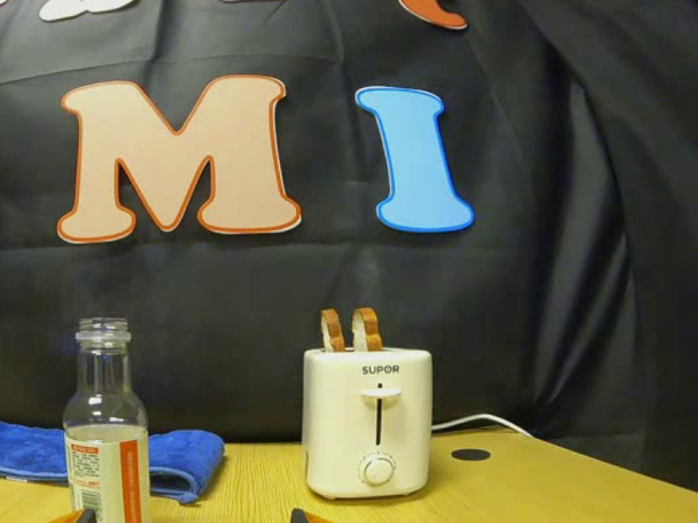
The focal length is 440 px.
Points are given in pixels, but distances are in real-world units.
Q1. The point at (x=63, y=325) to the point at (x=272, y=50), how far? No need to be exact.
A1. approximately 642 mm

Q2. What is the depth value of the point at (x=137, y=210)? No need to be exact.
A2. approximately 574 mm

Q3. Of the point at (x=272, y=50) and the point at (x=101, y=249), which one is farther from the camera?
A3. the point at (x=272, y=50)

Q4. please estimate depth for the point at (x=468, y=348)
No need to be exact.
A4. approximately 640 mm

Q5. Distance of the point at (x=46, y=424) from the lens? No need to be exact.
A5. approximately 505 mm

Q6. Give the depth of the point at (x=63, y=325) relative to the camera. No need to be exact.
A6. approximately 528 mm

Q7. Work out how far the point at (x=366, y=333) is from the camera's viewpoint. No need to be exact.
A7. approximately 476 mm

